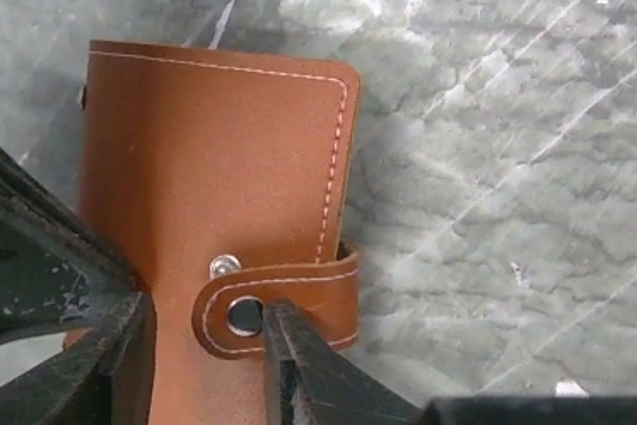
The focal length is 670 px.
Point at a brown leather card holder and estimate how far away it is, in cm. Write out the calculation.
Location: (216, 156)
Endpoints: (136, 267), (358, 269)
Size in pixels = sqrt((358 - 136)^2 + (269 - 267)^2) = 222 px
Physical size ≈ 5.6 cm
Distance = focal length * physical size / size in pixels = 670 * 5.6 / 222 = 16.9 cm
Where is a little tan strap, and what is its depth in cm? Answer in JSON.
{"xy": [321, 291], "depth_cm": 15.4}
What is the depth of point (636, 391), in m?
0.15
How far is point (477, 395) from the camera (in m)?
0.16
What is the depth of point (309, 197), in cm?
15.2
